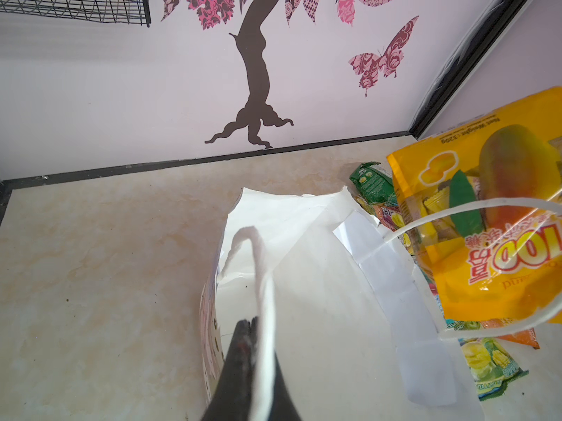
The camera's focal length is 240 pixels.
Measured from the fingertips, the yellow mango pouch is 8.8 in away.
